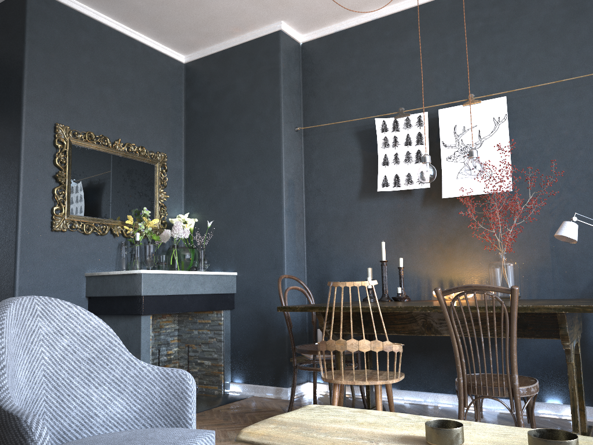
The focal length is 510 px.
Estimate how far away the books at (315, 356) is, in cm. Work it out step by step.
Edge pixels: (302, 355), (333, 357)
Actual size ≈ 23.4 cm
Size in the image = √((333 - 302)² + (357 - 355)²) = 31 px
Distance = focal length · actual size / size in the image = 510 · 23.4 / 31 = 385.0 cm
